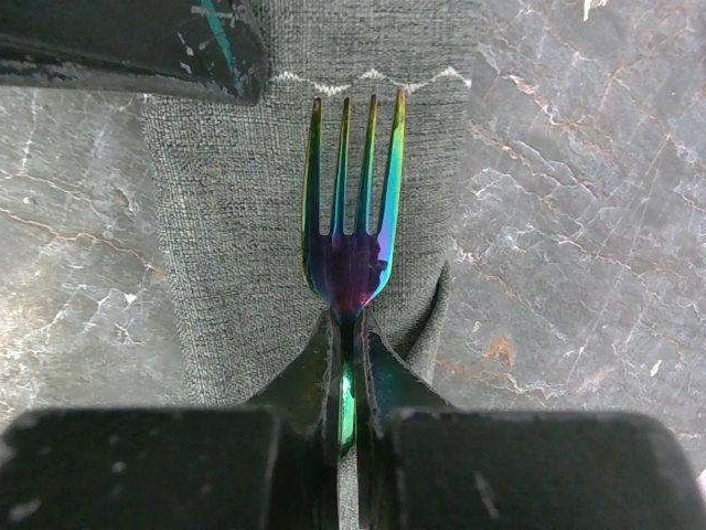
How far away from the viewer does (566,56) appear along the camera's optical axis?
17.2cm

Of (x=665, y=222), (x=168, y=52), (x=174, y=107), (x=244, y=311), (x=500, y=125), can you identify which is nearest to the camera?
(x=168, y=52)

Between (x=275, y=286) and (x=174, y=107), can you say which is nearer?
(x=174, y=107)

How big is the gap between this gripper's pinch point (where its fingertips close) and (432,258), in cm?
3.3

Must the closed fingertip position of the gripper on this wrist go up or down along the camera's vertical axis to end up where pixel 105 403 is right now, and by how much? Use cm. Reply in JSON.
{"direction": "down", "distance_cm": 2.6}

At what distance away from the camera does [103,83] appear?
0.254 feet

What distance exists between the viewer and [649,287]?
0.791ft

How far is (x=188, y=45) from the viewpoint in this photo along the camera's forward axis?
0.294 ft

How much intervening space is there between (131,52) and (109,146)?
0.051 meters

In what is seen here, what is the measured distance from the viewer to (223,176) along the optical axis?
121mm

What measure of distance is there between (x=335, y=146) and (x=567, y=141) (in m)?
0.110

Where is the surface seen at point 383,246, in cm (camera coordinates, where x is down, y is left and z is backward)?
(-0.5, -0.8, -12.1)

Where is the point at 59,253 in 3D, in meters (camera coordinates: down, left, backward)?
(-0.003, 0.079, -0.128)

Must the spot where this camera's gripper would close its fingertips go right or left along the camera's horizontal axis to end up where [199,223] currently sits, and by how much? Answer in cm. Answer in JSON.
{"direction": "left", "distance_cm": 3.9}

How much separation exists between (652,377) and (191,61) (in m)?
0.292

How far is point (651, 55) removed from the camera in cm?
18.8

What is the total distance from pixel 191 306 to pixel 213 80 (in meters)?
0.062

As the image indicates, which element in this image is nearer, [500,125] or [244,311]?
[244,311]

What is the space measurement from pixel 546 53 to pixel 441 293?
93 millimetres

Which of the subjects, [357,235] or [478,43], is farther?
[478,43]

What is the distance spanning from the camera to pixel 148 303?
0.142 metres

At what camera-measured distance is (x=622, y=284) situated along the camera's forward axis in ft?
0.759

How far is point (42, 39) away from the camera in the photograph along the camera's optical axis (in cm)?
6.8

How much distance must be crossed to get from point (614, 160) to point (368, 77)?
0.433 feet

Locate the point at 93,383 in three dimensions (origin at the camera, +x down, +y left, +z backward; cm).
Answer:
(3.6, 7.9, -14.4)

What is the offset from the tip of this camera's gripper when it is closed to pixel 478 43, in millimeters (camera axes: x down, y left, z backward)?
(-90, -42, -6)

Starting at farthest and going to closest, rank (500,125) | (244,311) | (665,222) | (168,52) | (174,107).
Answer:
(665,222)
(500,125)
(244,311)
(174,107)
(168,52)
